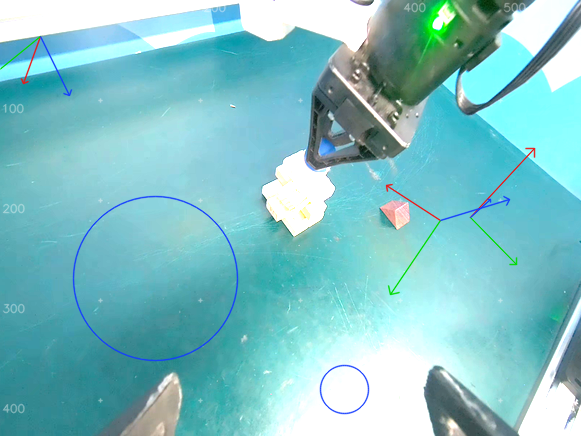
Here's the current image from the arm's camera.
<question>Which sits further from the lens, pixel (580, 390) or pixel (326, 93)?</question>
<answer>pixel (580, 390)</answer>
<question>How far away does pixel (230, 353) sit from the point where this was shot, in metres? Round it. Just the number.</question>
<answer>0.24</answer>
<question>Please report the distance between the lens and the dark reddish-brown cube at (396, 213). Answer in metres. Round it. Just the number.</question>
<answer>0.35</answer>
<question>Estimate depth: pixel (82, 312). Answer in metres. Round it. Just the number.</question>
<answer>0.24</answer>
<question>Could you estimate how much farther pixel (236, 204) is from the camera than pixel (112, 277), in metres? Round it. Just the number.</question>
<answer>0.07</answer>
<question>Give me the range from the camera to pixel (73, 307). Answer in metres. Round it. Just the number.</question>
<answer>0.24</answer>
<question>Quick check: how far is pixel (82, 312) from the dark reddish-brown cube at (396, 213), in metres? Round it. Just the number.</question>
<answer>0.38</answer>
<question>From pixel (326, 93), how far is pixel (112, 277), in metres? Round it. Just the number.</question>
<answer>0.27</answer>
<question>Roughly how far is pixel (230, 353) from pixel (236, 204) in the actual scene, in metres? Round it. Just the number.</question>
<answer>0.17</answer>
